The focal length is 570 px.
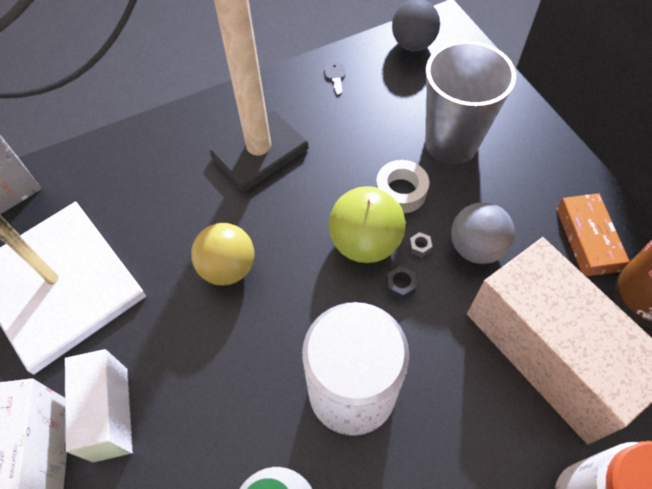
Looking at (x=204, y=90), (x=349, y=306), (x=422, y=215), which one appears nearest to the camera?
(x=349, y=306)

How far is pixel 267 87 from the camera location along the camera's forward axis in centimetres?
66.2

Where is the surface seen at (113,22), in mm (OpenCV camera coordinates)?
(-707, -740, 1905)

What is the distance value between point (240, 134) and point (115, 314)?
0.742ft

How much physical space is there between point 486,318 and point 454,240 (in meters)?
0.08

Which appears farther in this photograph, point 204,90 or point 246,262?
point 204,90

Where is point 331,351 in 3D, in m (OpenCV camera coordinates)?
(0.004, 0.074, 0.394)

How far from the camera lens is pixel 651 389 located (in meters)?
0.41

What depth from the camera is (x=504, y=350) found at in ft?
1.63

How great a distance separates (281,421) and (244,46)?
0.31m

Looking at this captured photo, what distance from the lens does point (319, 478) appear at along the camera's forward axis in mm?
457

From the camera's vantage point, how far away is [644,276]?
1.557 feet

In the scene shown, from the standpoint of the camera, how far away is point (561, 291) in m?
0.45

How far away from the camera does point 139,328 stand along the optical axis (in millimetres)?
522

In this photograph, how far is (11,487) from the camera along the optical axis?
39.0 cm

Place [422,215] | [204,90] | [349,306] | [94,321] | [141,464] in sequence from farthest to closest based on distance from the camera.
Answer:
[204,90] → [422,215] → [94,321] → [141,464] → [349,306]

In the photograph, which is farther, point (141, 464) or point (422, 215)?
point (422, 215)

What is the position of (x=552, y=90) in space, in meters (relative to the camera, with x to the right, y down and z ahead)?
(0.352, -0.240, 0.889)

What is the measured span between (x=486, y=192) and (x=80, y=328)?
1.349 feet

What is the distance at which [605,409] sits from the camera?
1.354 feet

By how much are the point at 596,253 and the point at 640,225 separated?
0.251 feet

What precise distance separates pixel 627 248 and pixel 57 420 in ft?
1.75

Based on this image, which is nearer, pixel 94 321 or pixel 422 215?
pixel 94 321
